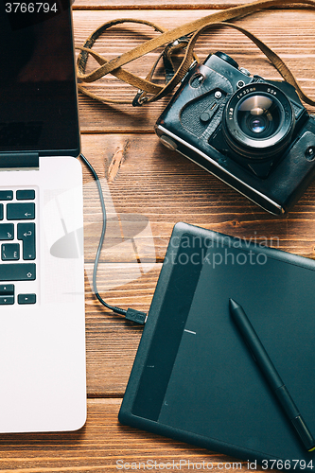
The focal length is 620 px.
A grasp on the camera lens seen at <258, 121> requires a jaw opening of about 2.6 in.
A grasp on the laptop key seen at <27, 239> requires a jaw opening of about 0.6 in.
The distance from the camera to the camera lens seen at <258, 121> is 22.9 in.
At full length, the laptop key seen at <27, 239> measures close to 1.2 in.
From where the picture was taken, the laptop key seen at <27, 239> is about 21.5 in away.
